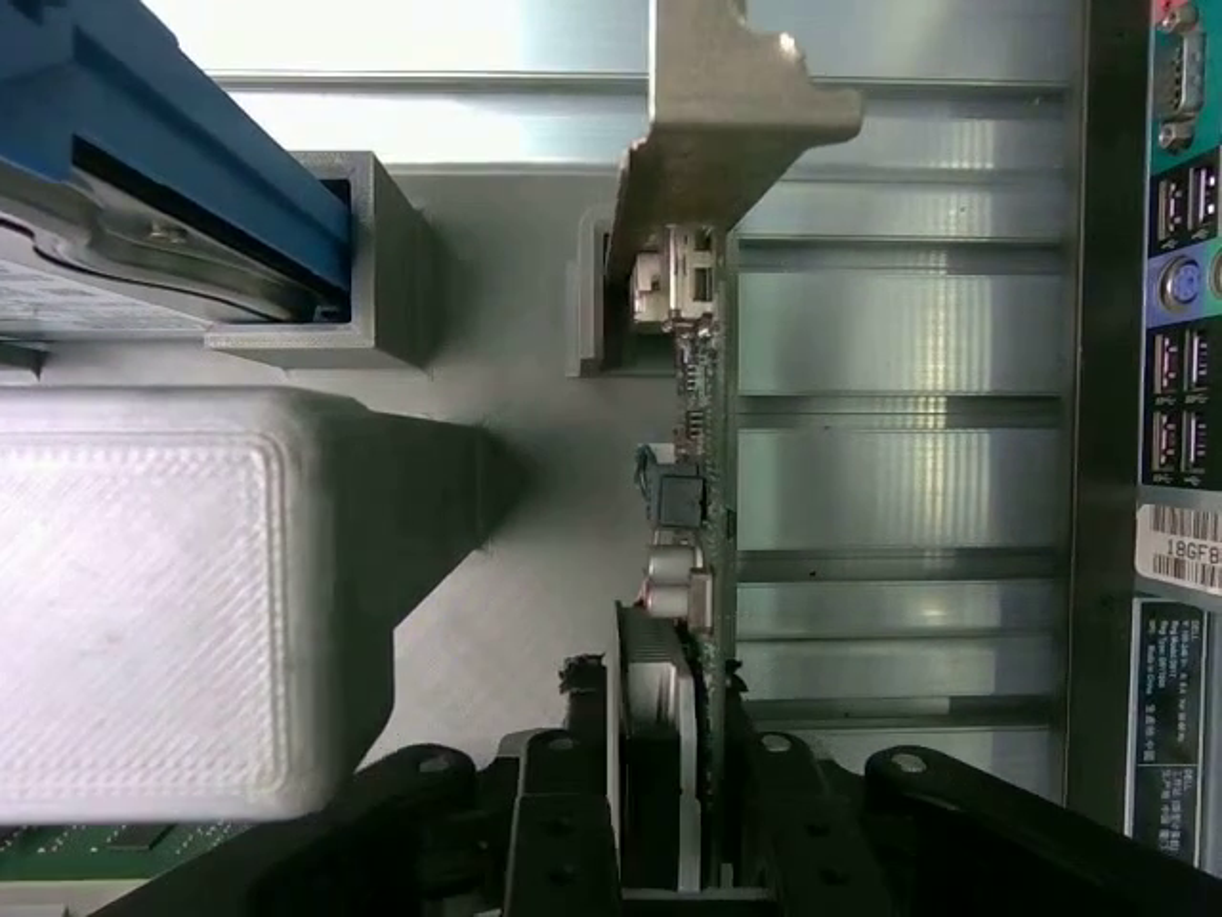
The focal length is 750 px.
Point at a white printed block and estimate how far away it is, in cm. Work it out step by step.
Position in the image: (174, 595)
Opposite edges: (237, 390), (237, 820)
Span in the image = 820 - 390 = 430 px
Actual span: about 2.7 cm
Depth = focal length * actual span / span in the image = 750 * 2.7 / 430 = 4.7 cm
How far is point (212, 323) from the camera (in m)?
0.143
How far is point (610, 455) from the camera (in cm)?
18.7
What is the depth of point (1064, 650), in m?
0.183
